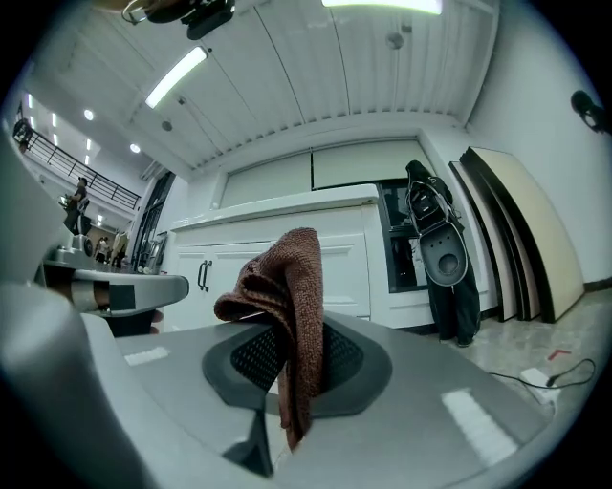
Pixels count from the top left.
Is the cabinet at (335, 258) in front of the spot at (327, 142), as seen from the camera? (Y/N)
Y
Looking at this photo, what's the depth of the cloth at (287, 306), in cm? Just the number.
8.0
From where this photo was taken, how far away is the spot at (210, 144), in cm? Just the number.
224.3
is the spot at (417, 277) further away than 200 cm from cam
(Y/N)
N
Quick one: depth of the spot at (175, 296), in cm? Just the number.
10.7
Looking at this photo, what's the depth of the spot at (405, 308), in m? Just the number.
1.061
